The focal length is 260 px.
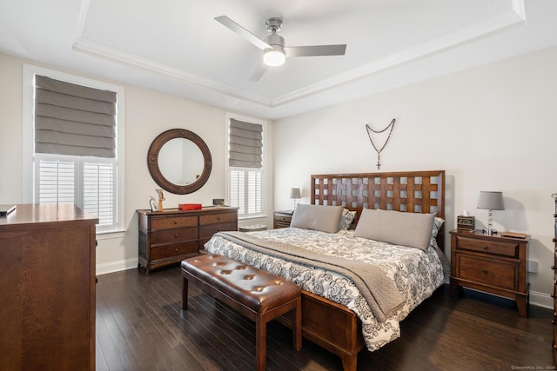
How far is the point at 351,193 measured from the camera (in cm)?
430

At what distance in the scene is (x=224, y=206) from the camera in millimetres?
4859

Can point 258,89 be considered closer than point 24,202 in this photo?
No

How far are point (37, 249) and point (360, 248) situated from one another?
104 inches

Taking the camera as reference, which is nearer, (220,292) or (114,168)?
(220,292)

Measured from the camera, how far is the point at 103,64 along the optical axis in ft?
10.7

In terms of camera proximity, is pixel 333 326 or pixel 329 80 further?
pixel 329 80

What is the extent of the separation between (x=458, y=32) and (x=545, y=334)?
2966 millimetres

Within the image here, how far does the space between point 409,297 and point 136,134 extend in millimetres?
4158

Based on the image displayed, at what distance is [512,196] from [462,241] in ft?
2.54

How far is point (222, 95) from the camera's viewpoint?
4340 millimetres

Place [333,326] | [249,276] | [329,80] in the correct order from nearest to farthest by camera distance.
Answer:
1. [333,326]
2. [249,276]
3. [329,80]

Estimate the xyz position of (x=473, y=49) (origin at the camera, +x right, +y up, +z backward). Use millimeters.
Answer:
(2118, 1488, -2842)

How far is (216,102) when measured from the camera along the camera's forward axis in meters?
4.73

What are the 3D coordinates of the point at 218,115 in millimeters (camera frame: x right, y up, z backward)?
(-1139, 1347, -4988)

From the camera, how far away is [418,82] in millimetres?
3713

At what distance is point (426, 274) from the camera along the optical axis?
2.67 metres

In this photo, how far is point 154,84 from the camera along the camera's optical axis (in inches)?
154

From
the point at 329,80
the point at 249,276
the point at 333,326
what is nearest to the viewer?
the point at 333,326

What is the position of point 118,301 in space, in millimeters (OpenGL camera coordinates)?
(-1751, -1269, -2861)

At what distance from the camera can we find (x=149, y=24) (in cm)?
266

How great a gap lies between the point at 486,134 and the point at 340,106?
220 centimetres

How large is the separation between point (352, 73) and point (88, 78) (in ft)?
12.0
